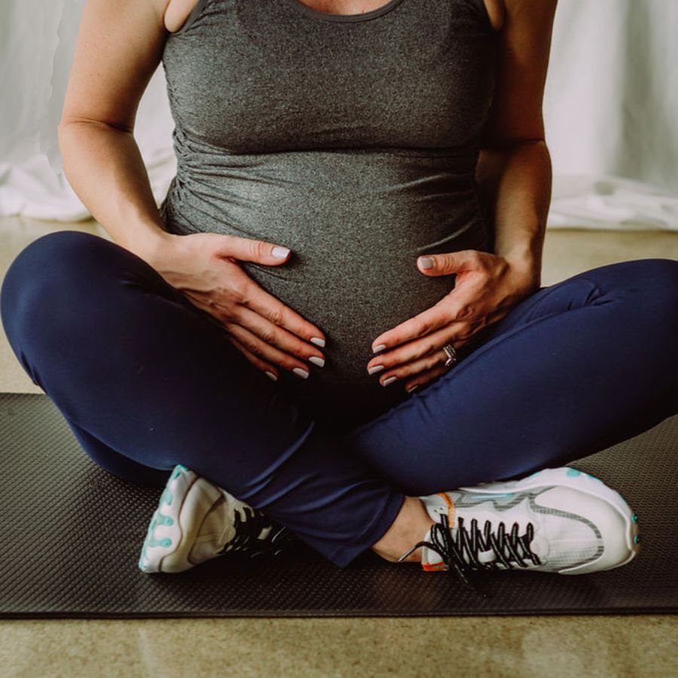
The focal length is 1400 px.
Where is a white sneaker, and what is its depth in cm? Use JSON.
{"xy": [529, 525], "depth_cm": 138.7}
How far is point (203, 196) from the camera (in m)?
1.463
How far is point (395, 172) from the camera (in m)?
1.417
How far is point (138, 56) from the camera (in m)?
1.447
